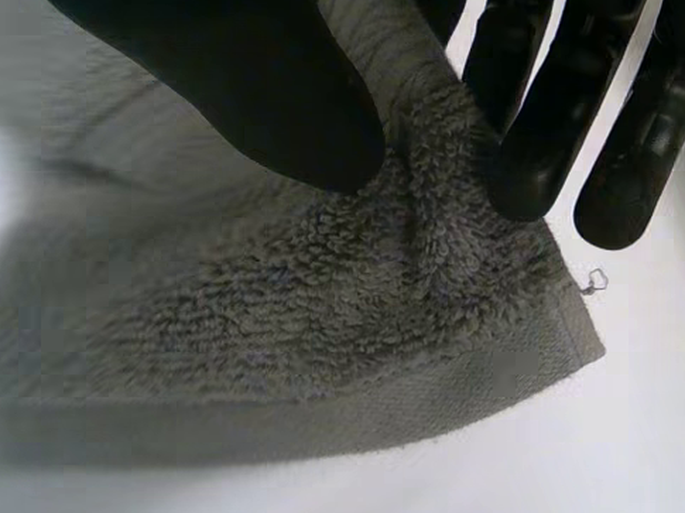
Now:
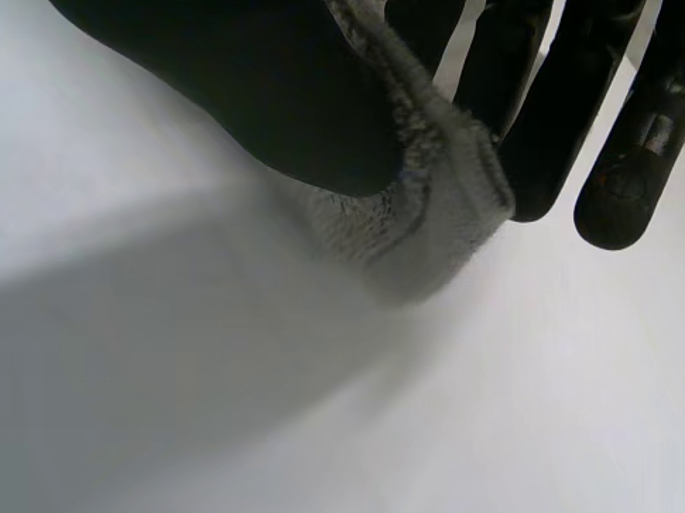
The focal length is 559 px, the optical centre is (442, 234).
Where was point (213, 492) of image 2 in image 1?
out of view
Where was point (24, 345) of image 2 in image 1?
out of view
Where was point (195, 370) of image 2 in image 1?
out of view
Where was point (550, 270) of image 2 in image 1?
[497, 490]
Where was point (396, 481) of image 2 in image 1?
out of view
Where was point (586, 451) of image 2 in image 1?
out of view
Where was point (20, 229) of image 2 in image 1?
out of view
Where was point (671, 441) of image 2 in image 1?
out of view
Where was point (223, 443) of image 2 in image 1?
out of view
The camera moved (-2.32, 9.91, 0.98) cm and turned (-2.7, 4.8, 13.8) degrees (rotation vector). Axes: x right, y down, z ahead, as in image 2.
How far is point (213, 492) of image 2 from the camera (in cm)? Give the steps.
In image 1: out of view, so can't triangulate
Depth ≈ 15.1 cm
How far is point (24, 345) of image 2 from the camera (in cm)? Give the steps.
In image 1: out of view, so can't triangulate
Depth ≈ 13.8 cm
